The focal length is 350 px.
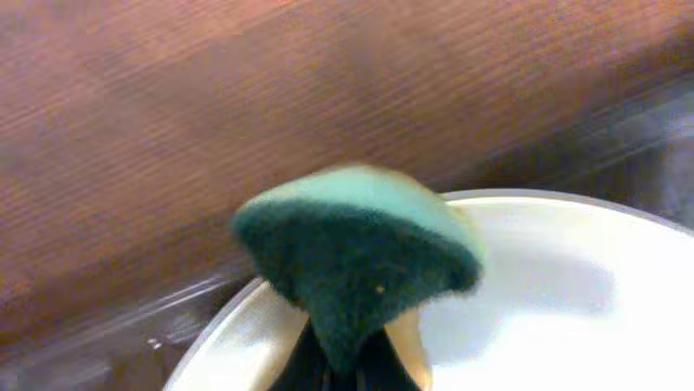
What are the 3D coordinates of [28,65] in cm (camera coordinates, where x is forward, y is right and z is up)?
(12.6, -11.6, 4.7)

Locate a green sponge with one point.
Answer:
(352,244)

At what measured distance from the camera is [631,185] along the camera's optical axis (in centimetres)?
10.5

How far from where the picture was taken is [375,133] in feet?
0.37

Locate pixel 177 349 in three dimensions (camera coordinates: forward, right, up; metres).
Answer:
(0.110, -0.054, -0.048)

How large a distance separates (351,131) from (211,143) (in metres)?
0.05

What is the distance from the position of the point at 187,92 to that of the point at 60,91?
0.156 feet

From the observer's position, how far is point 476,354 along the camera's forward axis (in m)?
0.10

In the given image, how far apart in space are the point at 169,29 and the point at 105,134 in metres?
0.04

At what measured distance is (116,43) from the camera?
124mm

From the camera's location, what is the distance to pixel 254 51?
12.0 centimetres

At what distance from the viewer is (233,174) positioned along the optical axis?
116 mm

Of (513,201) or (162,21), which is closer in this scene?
(513,201)

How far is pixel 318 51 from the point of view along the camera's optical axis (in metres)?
0.12

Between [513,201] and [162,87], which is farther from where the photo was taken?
[162,87]

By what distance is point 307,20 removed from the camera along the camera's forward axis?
0.393ft

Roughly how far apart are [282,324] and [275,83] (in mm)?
78
